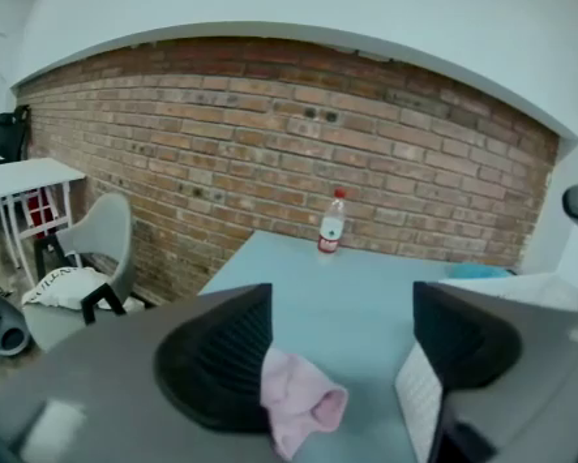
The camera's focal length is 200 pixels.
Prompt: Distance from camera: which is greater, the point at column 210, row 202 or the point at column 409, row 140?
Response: point at column 210, row 202

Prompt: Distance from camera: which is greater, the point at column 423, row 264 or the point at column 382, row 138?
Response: point at column 423, row 264

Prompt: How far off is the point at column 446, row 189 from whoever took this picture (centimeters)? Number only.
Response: 53.8

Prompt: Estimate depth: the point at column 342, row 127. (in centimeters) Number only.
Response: 54.8

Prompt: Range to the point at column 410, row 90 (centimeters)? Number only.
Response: 44.2

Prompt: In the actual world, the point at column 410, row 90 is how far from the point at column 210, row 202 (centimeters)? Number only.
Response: 82.6

